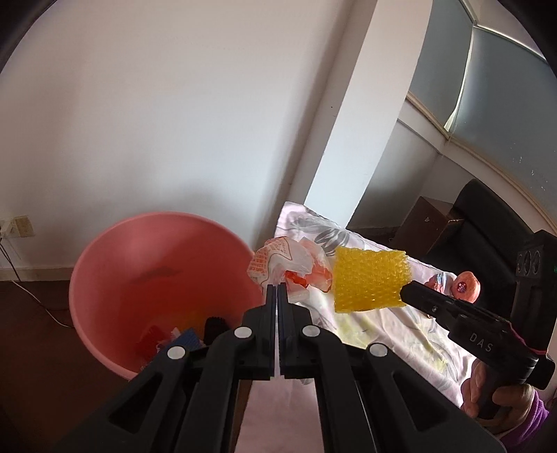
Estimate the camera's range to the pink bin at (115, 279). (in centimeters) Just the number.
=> 23.4
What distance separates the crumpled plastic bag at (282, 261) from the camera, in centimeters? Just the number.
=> 14.5
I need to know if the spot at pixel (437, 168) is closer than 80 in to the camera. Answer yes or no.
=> yes
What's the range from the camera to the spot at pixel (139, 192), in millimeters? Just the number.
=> 540
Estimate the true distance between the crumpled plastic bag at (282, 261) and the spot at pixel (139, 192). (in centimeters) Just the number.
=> 59.3
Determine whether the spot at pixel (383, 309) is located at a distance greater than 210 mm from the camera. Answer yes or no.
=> yes
